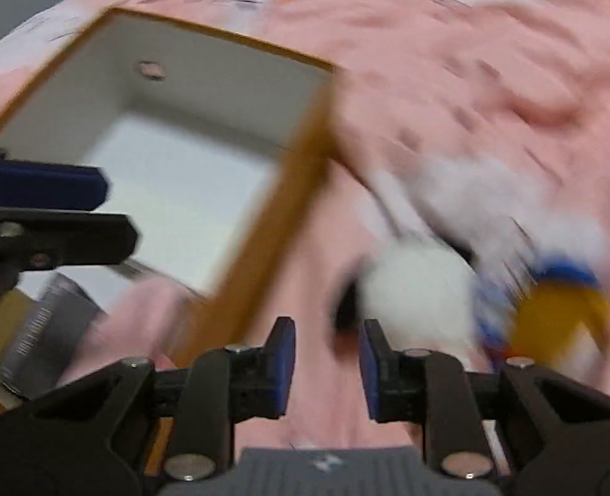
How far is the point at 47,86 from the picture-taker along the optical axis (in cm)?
32.6

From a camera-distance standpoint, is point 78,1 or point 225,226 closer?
point 225,226

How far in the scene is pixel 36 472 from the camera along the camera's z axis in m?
0.05

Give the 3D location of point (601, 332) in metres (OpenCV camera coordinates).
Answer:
(0.162, 0.049, 0.222)

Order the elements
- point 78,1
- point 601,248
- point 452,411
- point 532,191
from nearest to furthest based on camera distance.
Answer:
point 452,411 < point 601,248 < point 532,191 < point 78,1

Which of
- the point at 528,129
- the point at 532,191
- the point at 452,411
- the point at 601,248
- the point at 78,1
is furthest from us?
the point at 78,1

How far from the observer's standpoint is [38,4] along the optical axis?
1.21 meters

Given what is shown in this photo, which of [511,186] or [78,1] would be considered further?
[78,1]

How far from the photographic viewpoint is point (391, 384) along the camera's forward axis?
0.323 feet

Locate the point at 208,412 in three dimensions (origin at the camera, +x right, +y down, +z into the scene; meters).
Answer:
(-0.016, 0.028, 0.075)

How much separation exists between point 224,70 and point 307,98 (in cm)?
7.6

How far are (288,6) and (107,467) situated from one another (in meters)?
0.54

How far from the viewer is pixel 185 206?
396 millimetres

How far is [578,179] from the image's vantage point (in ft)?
0.98

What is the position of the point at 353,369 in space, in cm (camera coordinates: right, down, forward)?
(3.2, 8.2, 30.9)

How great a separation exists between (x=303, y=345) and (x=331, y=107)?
6.69 inches

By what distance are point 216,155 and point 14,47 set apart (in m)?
0.28

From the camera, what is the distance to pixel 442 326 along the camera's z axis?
10.45 inches

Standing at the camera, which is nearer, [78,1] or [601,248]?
[601,248]

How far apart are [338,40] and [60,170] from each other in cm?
37.8

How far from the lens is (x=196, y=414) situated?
75 millimetres

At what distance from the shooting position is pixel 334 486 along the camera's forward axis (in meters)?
0.05

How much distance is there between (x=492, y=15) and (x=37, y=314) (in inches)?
20.19
